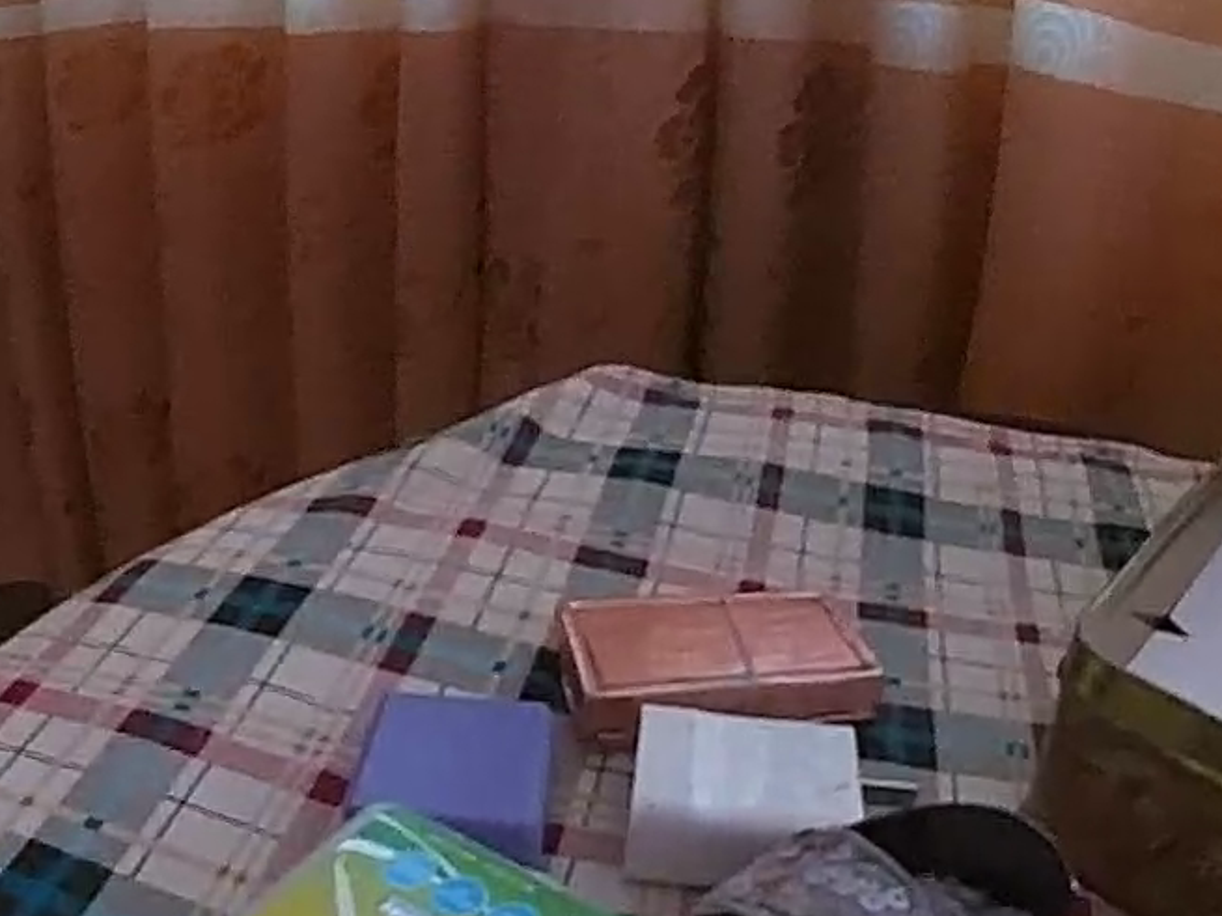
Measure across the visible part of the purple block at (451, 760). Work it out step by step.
Physical span: about 4.0 cm
Edge pixels: (369, 736), (555, 791)
Span in pixels = sqrt((555 - 369)^2 + (791 - 736)^2) = 194 px
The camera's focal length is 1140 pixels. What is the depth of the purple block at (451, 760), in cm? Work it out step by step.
Distance from the camera = focal length * physical span / span in pixels = 1140 * 4.0 / 194 = 23.5 cm
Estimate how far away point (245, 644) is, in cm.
28.3
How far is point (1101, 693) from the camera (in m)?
0.20
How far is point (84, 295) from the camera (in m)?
0.99
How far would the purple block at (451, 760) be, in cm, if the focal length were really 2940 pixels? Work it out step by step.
Distance from the camera = focal length * physical span / span in pixels = 2940 * 4.0 / 194 = 60.6 cm
